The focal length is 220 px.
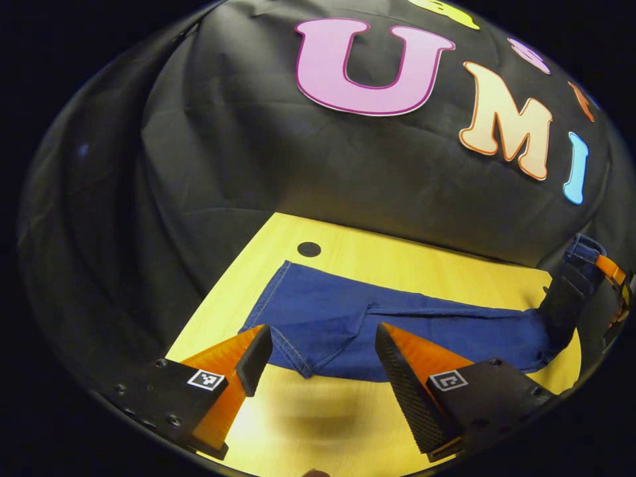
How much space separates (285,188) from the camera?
0.535 metres

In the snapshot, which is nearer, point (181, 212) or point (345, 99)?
point (345, 99)

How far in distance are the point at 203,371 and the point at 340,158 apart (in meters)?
0.471

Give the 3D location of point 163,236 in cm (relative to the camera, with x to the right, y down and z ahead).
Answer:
(-50.8, -0.9, 56.4)

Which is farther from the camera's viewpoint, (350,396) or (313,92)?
(313,92)

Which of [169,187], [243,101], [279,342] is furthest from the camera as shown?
[169,187]

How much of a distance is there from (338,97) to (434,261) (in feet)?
1.630

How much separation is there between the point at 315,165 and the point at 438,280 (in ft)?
1.388

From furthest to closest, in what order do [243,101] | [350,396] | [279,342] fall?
[243,101] > [279,342] > [350,396]

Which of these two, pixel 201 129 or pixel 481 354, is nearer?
pixel 481 354

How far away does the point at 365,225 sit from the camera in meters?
0.560

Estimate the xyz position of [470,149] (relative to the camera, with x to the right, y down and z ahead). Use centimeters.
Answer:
(31.8, -21.7, 32.4)

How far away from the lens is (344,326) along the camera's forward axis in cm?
31.5

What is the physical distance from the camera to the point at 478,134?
29.2 centimetres

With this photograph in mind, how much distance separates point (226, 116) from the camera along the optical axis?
0.406m

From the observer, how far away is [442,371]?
0.226ft

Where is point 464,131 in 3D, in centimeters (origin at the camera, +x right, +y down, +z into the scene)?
(29.5, -25.2, 30.2)

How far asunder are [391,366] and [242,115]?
1.849 feet

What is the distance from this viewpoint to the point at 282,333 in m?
0.294

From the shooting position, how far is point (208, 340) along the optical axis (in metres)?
0.265

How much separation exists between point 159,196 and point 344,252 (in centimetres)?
58.3

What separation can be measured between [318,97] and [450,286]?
560mm

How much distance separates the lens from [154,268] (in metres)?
0.552
